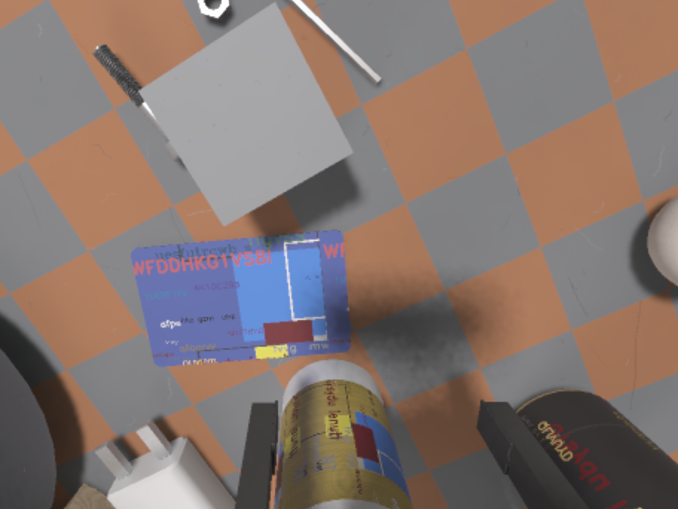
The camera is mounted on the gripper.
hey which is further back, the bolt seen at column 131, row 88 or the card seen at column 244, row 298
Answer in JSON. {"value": "card"}
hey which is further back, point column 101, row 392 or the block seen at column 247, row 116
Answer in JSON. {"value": "point column 101, row 392"}
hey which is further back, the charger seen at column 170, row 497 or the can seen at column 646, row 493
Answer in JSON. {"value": "charger"}
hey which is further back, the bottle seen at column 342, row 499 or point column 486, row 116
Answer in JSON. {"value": "point column 486, row 116"}
